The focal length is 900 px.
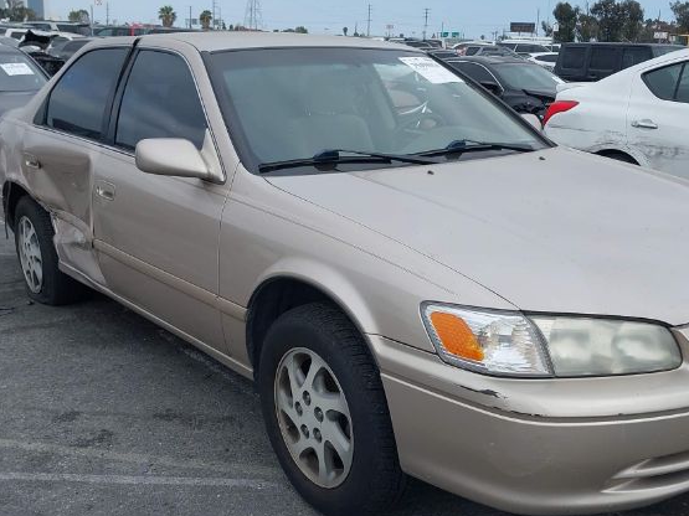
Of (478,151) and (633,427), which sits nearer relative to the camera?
(633,427)

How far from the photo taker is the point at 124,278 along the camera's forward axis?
164 inches

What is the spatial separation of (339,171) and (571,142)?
165 inches

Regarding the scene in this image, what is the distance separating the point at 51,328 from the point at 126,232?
1.34 m

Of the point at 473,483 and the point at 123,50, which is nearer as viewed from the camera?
the point at 473,483

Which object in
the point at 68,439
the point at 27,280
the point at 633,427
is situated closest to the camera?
the point at 633,427

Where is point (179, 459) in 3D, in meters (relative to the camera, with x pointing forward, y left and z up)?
(3.54, 0.64, -0.79)

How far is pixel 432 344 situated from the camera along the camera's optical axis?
2.49m

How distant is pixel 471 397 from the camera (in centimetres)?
240

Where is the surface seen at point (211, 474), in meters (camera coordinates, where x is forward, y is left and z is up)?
(3.41, 0.50, -0.82)

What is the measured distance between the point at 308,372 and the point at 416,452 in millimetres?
547

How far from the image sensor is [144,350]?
15.5ft

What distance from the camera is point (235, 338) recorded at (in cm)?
339

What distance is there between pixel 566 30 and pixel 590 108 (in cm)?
6117

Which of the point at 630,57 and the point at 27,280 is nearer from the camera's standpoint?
the point at 27,280

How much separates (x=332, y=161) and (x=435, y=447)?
4.32 ft

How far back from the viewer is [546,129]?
7.43 m

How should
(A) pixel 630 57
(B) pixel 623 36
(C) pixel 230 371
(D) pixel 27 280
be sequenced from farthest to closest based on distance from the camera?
(B) pixel 623 36 → (A) pixel 630 57 → (D) pixel 27 280 → (C) pixel 230 371

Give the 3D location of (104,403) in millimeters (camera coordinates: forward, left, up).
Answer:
(4077, 1073, -655)

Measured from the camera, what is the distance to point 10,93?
937cm

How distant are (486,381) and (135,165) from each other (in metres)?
2.00

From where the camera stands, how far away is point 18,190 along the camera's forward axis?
5.42 metres

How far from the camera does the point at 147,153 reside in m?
3.37
